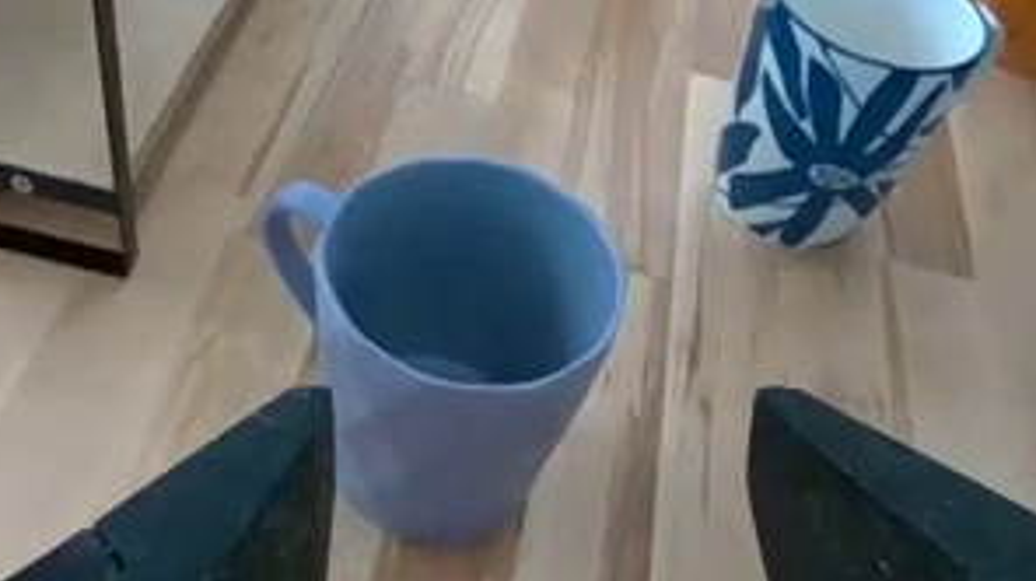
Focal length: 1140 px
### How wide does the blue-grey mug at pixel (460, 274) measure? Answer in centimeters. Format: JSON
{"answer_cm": 8.8}

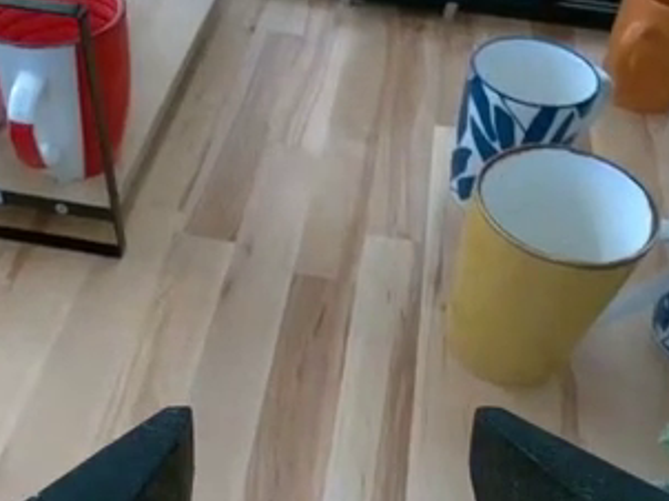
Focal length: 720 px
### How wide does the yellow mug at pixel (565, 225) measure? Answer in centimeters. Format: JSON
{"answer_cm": 13.4}

